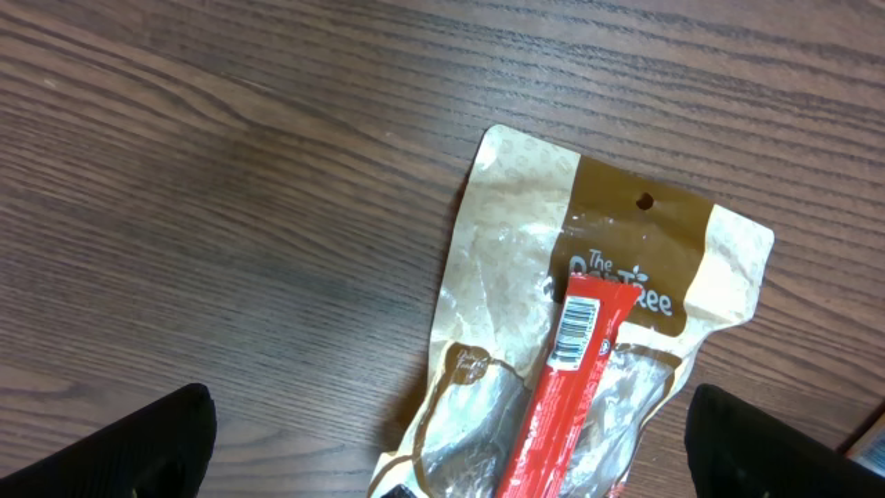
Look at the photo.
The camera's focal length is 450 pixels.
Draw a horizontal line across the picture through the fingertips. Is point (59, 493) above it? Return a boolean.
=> False.
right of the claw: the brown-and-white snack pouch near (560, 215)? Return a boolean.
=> True
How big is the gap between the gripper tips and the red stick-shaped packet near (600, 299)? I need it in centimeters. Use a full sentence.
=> The red stick-shaped packet near (600, 299) is located 11.7 centimeters from the end effector's fingertips.
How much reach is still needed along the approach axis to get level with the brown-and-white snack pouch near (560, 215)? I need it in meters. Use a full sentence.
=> In the gripper's forward direction, the gap from the tips to the brown-and-white snack pouch near (560, 215) measures 0.115 meters.
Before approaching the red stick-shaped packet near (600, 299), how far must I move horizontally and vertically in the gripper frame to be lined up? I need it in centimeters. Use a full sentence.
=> Move the gripper 6.7 centimeters to the right and 3.0 centimeters down.
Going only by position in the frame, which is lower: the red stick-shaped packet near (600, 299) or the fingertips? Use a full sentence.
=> In the frame, the fingertips appear lower than the red stick-shaped packet near (600, 299).
